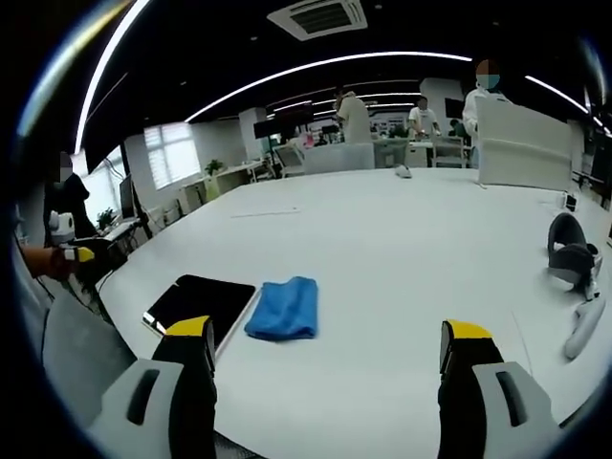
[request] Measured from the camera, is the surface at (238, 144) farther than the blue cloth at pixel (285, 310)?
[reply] Yes
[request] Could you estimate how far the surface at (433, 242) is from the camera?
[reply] 14.3 inches
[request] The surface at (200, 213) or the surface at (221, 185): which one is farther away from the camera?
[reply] The surface at (221, 185)
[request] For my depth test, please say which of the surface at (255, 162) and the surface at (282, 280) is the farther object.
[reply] The surface at (255, 162)
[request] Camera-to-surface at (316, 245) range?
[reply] 17.0 inches
